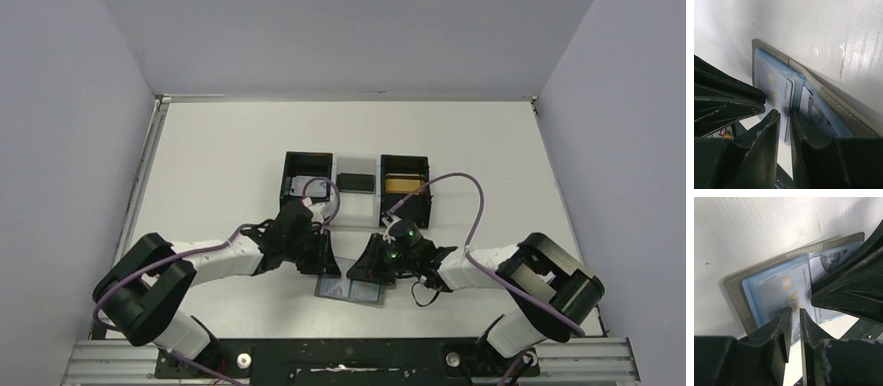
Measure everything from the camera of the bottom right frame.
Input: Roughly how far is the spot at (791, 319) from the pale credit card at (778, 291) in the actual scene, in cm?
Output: 2.8 cm.
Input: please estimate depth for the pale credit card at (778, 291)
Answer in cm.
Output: 14.5 cm.
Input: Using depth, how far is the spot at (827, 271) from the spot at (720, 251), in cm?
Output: 10.7 cm.
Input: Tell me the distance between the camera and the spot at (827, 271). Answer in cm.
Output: 16.8 cm.
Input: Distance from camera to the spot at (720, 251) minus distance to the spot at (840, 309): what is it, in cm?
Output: -3.5 cm.
